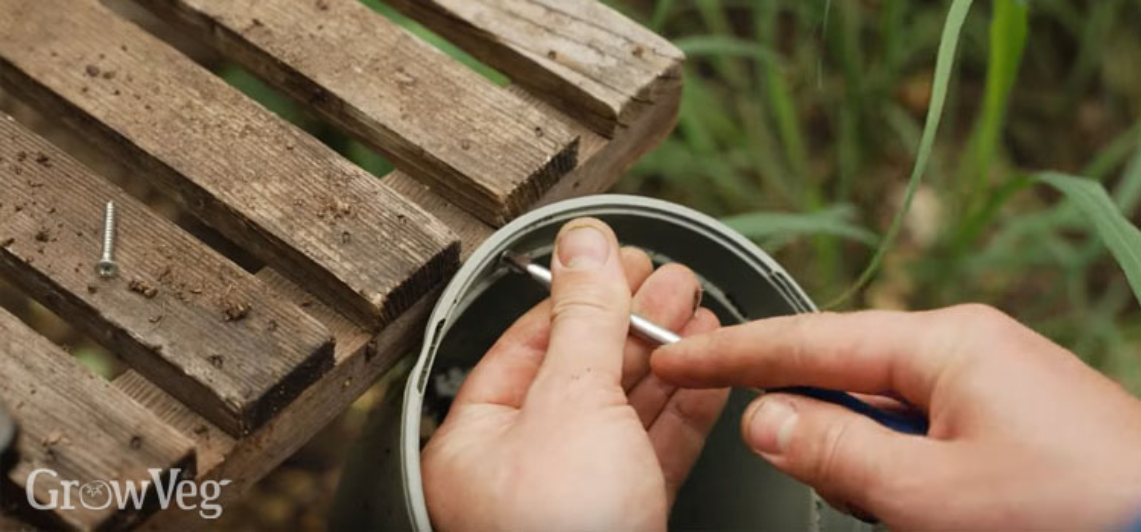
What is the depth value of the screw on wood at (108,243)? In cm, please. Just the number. 83.8
